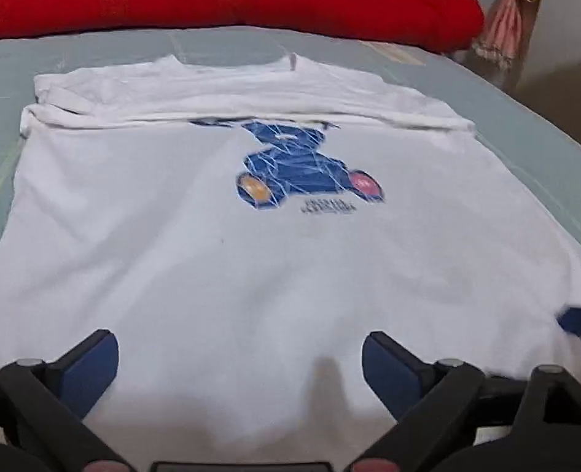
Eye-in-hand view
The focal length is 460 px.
Input: Distance of the point at column 482, row 234 from the lens? Use a full sentence.
Output: From the viewpoint of this photo, the point at column 482, row 234 is 29.3 centimeters away.
Input: For my depth test, please say which of the point at column 177, row 107 and the white T-shirt seen at column 222, row 209 is the farther object. Use a full sentence.
Output: Comparing the white T-shirt seen at column 222, row 209 and the point at column 177, row 107, the more distant object is the point at column 177, row 107.
Input: Which is further into the scene, the point at column 144, row 332 or the point at column 97, row 227? Use a full sentence.
Output: Of the point at column 144, row 332 and the point at column 97, row 227, the one sitting further away is the point at column 97, row 227.
